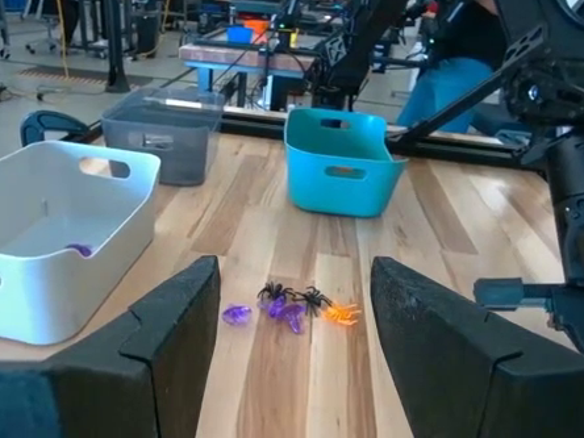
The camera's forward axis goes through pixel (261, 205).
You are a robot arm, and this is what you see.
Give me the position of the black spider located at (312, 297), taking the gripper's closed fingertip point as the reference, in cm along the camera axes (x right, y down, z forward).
(3.5, 6.2, 26.3)

